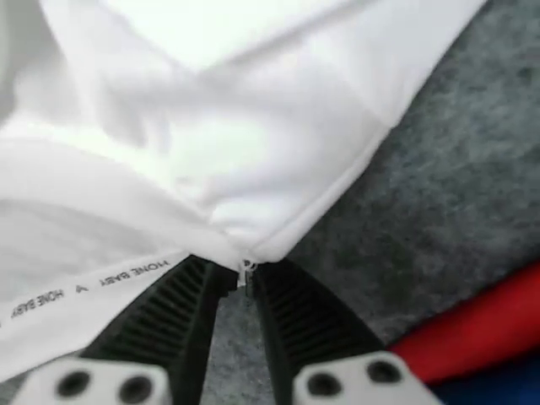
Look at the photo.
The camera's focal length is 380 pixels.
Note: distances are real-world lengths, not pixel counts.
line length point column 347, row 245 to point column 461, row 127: 43 millimetres
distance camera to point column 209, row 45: 85 millimetres
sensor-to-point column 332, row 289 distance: 120 millimetres
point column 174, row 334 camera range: 89 millimetres
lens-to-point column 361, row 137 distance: 90 millimetres
